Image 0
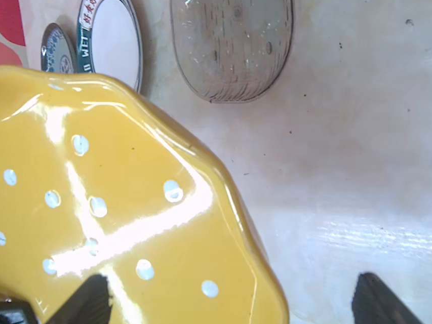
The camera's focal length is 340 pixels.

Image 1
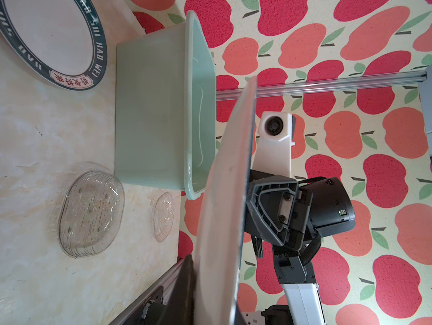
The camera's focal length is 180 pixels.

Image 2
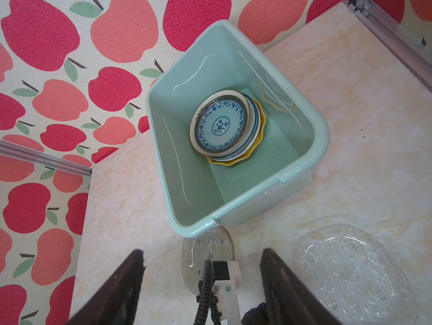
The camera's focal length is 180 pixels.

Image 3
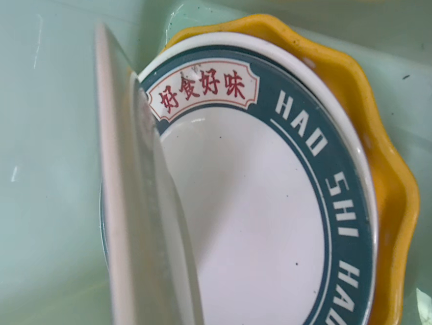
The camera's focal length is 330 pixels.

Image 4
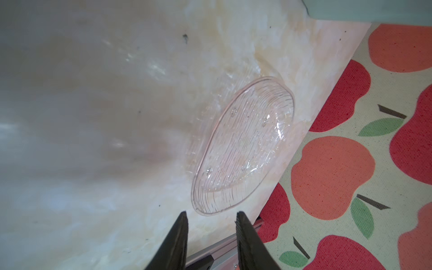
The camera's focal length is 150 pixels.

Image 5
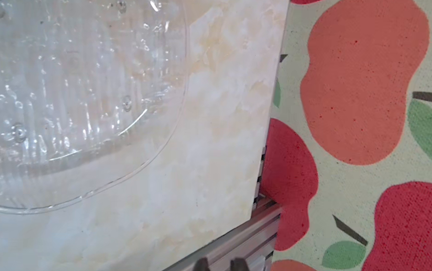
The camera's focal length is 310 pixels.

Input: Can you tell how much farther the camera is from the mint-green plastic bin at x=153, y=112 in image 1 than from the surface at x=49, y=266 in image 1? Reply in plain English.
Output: The distance from the camera to the mint-green plastic bin at x=153, y=112 in image 1 exceeds that to the surface at x=49, y=266 in image 1 by 4.3 in.
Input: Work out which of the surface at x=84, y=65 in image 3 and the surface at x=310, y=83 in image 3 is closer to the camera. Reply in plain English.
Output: Comparing the surface at x=84, y=65 in image 3 and the surface at x=310, y=83 in image 3, the smaller distance from the camera belongs to the surface at x=310, y=83 in image 3.
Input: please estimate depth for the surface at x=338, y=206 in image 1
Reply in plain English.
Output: In camera coordinates, the surface at x=338, y=206 in image 1 has a depth of 9.8 in.
